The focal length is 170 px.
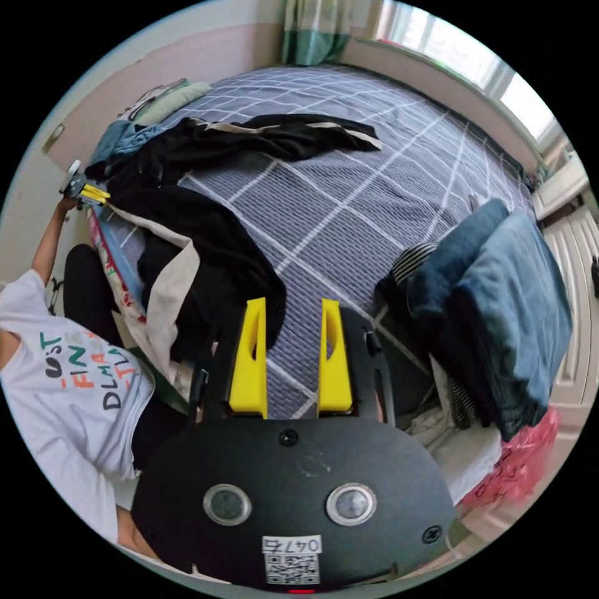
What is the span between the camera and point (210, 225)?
0.264 metres

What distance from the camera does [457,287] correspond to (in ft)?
0.352

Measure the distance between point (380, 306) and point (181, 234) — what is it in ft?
1.197

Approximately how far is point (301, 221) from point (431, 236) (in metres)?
0.263

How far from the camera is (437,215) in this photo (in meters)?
0.285

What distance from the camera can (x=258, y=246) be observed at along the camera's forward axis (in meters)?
0.272

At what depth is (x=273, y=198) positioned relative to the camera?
0.948 ft

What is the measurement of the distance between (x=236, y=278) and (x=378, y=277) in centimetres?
22.6

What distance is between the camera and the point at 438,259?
130 millimetres

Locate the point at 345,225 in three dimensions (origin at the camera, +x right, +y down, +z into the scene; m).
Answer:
(0.078, -0.133, 0.280)

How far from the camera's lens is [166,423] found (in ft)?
0.890

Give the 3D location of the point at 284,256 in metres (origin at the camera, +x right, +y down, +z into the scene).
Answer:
(-0.025, -0.072, 0.270)

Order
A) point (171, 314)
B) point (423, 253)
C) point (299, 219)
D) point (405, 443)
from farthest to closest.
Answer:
1. point (299, 219)
2. point (171, 314)
3. point (423, 253)
4. point (405, 443)

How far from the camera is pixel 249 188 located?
288 mm

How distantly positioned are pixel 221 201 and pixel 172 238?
114 millimetres

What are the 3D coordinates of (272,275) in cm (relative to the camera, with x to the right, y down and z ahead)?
(-4.3, -4.0, 25.8)

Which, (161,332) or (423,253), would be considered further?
(161,332)

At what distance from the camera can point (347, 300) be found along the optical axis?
0.259 m

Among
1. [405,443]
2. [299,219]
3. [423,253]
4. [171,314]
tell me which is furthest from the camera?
[299,219]

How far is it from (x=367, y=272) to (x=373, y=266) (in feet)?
0.049

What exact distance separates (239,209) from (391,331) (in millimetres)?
335

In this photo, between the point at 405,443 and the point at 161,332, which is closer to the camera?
the point at 405,443
